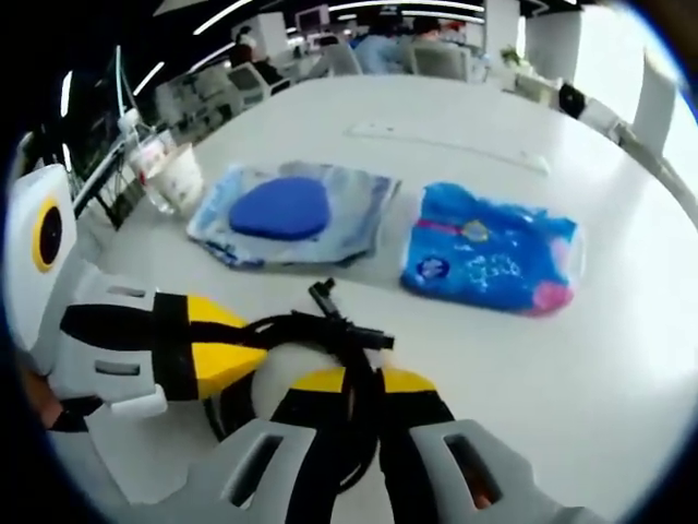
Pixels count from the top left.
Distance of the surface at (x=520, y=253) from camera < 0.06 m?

no

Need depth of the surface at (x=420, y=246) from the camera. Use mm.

From where the picture was taken, the surface at (x=420, y=246) is about 149 mm away.

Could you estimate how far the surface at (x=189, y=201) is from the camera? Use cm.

The camera is separated from the surface at (x=189, y=201) by 21.7 cm.

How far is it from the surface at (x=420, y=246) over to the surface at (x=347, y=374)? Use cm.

The vector from the surface at (x=420, y=246) to the surface at (x=347, y=374) has a length of 9.4 cm.

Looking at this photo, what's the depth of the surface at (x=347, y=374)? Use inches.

The surface at (x=347, y=374) is at a depth of 3.8 in.

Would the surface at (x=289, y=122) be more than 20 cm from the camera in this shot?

yes

